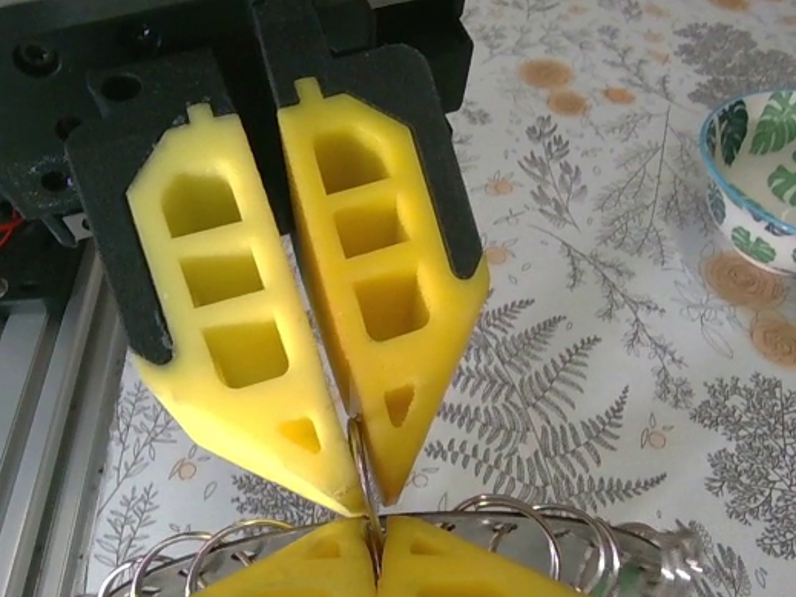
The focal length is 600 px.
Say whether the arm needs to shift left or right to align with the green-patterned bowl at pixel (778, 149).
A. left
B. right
B

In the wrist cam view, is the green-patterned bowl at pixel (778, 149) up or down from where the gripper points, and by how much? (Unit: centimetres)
Up 1.8 cm

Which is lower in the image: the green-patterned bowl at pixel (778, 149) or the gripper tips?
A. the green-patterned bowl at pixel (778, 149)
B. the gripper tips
B

